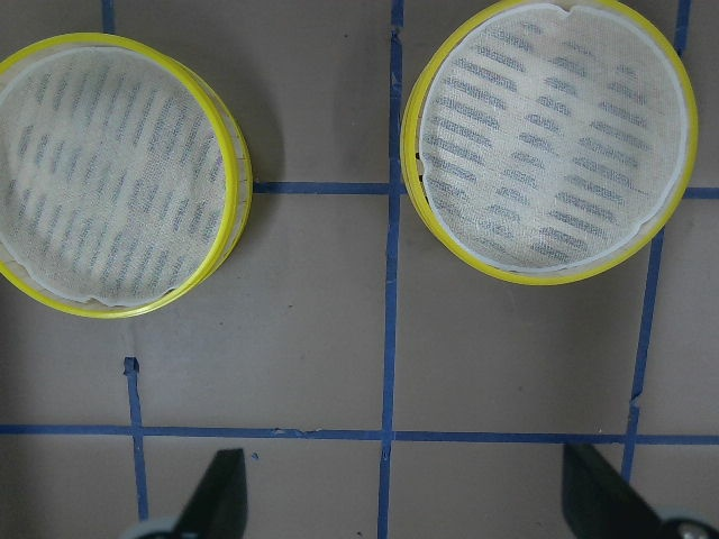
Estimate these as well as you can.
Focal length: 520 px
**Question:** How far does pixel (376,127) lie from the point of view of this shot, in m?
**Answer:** 0.452 m.

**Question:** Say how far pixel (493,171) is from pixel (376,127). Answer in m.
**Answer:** 0.106 m.

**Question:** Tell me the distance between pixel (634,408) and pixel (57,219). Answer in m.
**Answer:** 0.549 m.

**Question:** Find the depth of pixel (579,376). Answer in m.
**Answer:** 0.495 m.

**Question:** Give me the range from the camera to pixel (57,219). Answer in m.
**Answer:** 0.439 m.

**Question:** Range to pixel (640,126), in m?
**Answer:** 0.427 m.

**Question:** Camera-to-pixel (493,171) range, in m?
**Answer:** 0.435 m.

